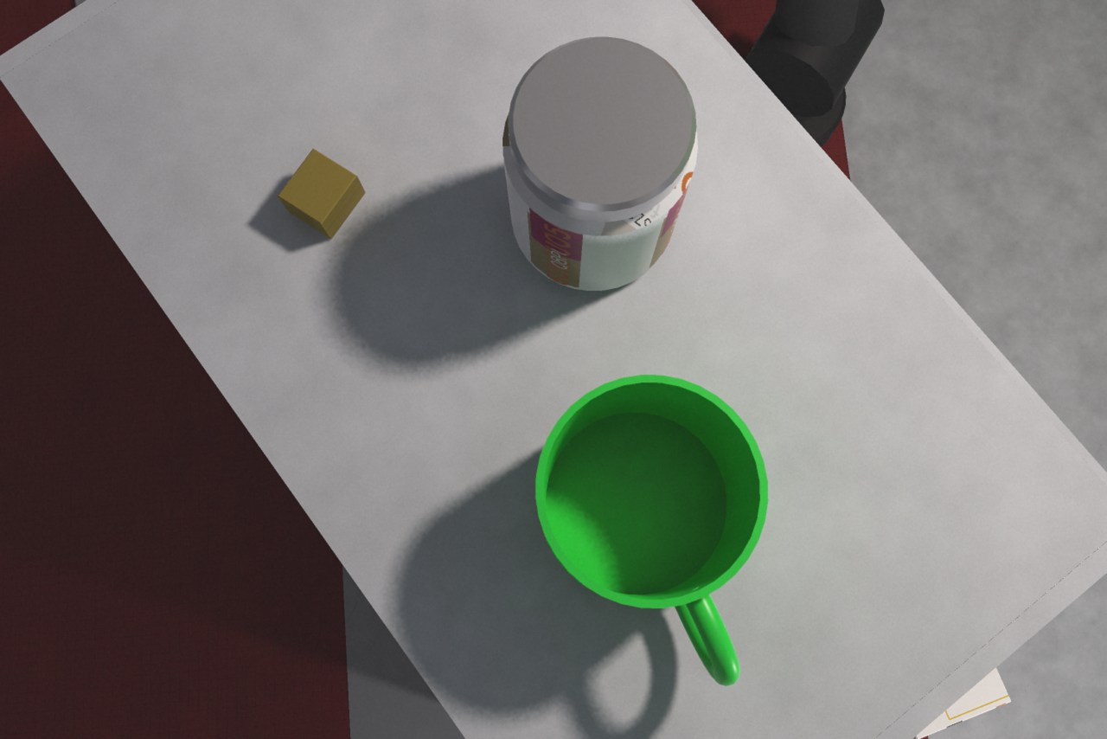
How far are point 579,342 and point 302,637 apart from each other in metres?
0.567

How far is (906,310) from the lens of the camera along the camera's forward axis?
0.450 m

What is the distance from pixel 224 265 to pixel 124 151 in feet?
0.253

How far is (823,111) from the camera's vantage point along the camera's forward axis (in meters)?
0.866

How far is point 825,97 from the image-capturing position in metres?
0.846

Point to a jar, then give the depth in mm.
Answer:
(598, 161), 358 mm

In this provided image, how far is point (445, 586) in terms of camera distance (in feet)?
1.396

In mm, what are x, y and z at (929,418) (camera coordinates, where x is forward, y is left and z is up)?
(440, -170, -22)

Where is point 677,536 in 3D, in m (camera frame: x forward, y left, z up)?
(0.426, -0.054, -0.073)

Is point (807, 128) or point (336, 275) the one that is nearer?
point (336, 275)

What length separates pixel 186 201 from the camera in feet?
1.515

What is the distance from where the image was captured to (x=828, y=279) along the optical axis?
0.453 metres

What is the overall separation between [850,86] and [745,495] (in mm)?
1452

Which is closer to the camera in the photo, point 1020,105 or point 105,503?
point 105,503

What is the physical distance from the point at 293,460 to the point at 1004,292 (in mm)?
1444

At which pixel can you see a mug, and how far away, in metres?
(655, 501), 0.429 metres

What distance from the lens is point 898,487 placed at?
1.422 ft

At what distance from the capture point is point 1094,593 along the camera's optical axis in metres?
1.492

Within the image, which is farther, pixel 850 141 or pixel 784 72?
pixel 850 141
